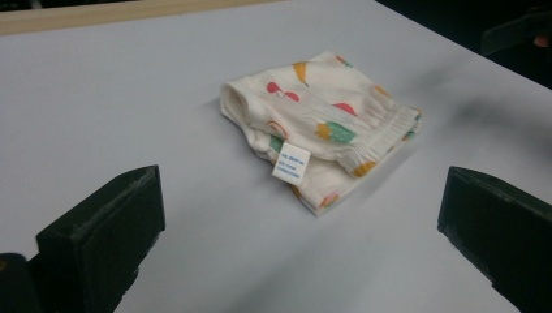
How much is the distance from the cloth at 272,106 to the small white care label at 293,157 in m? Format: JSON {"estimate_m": 0.043}
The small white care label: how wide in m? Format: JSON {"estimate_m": 0.021}
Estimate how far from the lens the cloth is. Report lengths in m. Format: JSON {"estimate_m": 0.212}
